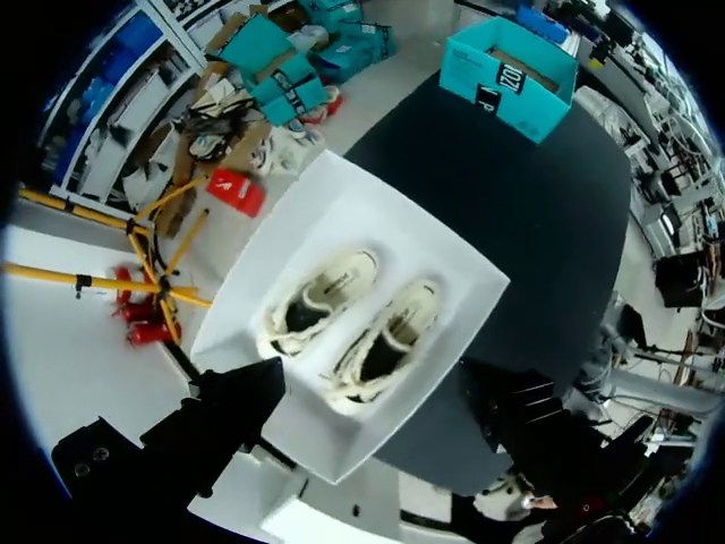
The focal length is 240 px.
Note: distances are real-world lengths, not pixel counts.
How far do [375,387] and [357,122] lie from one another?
1.464 meters

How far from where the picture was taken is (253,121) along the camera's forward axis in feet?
3.893

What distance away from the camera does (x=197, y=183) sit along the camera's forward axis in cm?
125.7

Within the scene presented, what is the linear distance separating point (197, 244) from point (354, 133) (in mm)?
1243

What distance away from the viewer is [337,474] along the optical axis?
265mm

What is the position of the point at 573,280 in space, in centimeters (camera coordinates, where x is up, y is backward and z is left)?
(-0.4, -37.2, -43.4)

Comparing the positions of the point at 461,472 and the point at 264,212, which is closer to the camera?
the point at 461,472

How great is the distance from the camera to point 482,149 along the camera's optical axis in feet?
1.356

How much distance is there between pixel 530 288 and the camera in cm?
38.3

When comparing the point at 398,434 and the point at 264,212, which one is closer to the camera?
the point at 398,434

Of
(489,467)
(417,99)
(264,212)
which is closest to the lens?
(489,467)

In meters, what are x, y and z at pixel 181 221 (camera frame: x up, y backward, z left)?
(0.418, -1.314, 1.371)

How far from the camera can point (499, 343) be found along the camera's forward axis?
380mm

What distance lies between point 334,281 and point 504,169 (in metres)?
0.413

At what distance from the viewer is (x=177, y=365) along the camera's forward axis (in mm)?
1110

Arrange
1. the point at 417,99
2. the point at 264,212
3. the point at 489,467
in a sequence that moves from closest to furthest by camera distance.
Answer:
1. the point at 489,467
2. the point at 417,99
3. the point at 264,212

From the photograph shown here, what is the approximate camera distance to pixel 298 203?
0.330 meters

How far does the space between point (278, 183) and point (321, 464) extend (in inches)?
55.12

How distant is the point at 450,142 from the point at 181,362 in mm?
1843

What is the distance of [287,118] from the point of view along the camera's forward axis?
1.079m

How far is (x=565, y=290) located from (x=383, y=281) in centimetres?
38.5

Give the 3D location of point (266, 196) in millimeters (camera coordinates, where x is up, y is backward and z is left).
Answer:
(491, -1280, 614)

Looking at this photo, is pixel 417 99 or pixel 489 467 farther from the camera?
pixel 417 99
